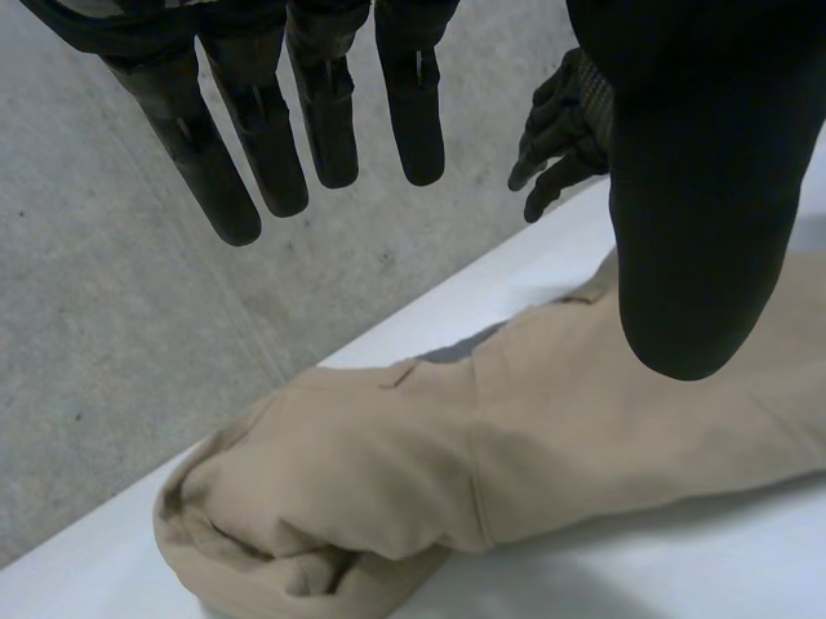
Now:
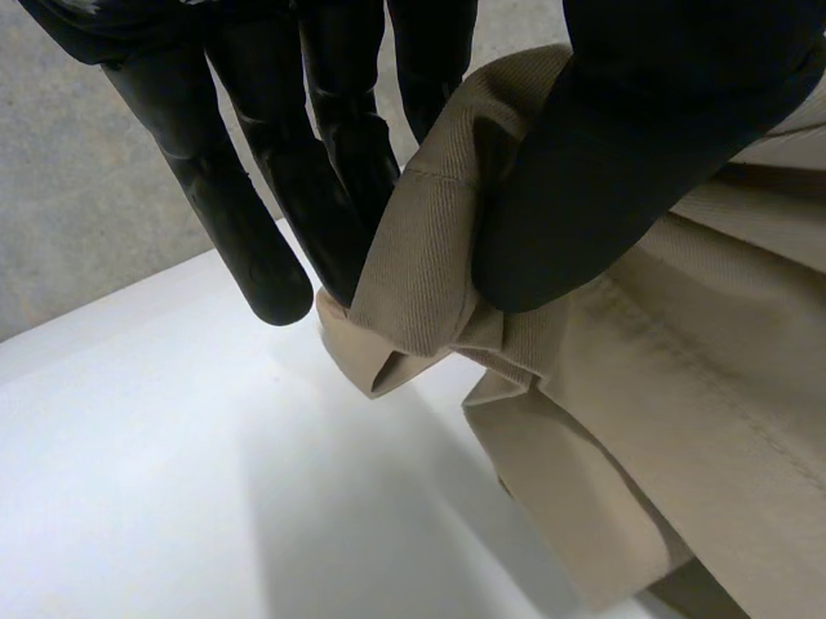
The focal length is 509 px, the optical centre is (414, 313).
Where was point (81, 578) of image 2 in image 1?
out of view
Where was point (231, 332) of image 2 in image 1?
out of view
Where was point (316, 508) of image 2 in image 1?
out of view
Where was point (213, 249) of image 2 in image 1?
[84, 517]
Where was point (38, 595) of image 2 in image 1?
out of view
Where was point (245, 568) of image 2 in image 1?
out of view
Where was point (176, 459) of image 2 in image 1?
out of view
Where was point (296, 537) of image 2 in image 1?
out of view
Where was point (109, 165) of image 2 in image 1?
out of view
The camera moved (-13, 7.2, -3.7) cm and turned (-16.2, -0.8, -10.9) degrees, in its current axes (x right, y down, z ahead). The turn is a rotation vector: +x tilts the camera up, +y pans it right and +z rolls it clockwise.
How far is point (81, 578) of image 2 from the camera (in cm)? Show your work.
In image 1: out of view, so can't triangulate
Depth by eye ≈ 26.5 cm
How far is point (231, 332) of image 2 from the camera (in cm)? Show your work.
In image 1: out of view, so can't triangulate
Depth by eye ≈ 43.6 cm
